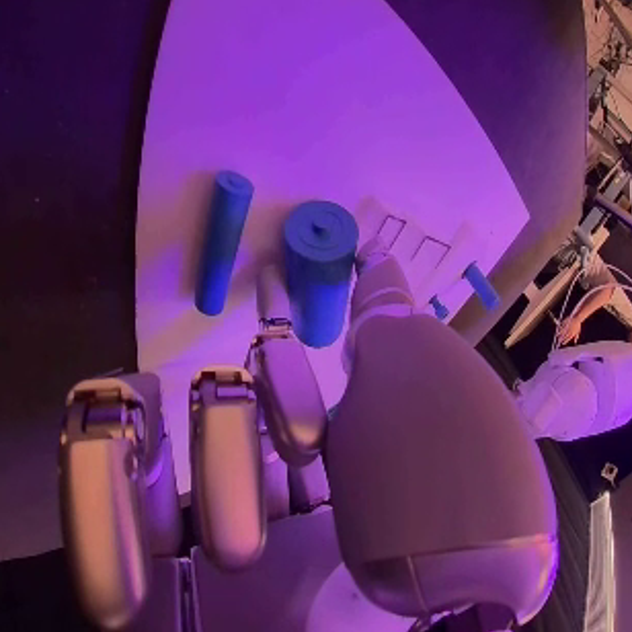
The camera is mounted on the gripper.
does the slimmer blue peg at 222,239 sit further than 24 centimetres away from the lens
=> no
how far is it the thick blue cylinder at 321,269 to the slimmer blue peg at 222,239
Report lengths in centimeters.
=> approximately 4.3 centimetres
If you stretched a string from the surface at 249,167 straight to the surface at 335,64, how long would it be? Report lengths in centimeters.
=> approximately 4.7 centimetres
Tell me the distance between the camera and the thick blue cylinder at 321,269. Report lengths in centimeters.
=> approximately 11.9 centimetres
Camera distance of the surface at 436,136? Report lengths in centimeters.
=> approximately 13.9 centimetres
